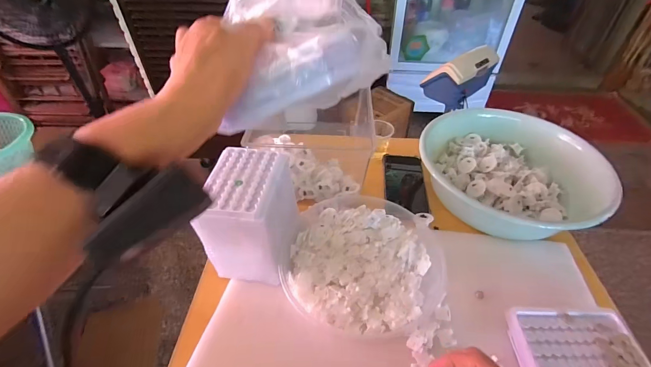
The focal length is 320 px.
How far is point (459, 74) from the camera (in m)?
1.012
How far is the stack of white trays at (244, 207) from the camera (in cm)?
45.9
